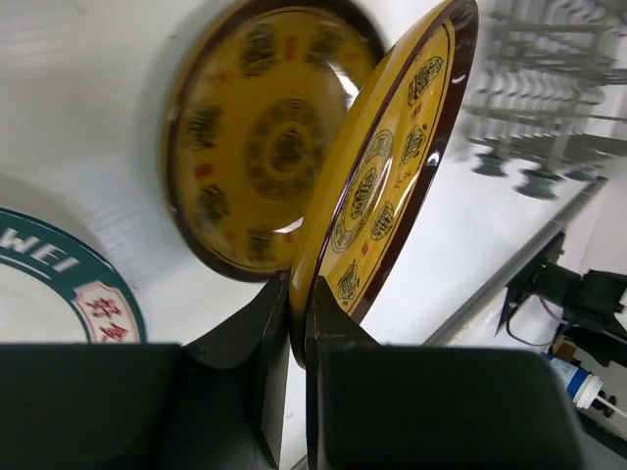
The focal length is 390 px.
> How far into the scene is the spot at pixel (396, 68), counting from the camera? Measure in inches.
around 4.6 inches
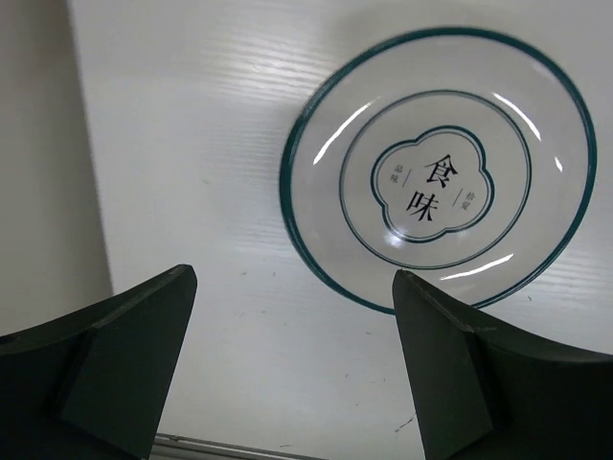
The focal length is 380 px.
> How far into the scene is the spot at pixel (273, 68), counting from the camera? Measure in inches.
around 8.9 inches
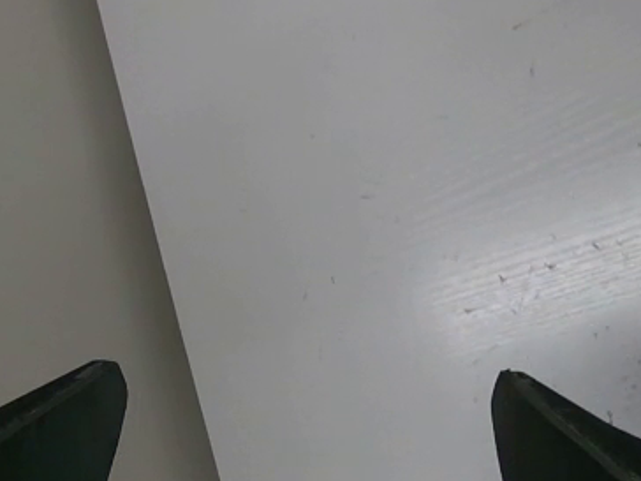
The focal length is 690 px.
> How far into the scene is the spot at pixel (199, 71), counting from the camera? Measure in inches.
around 19.6 inches
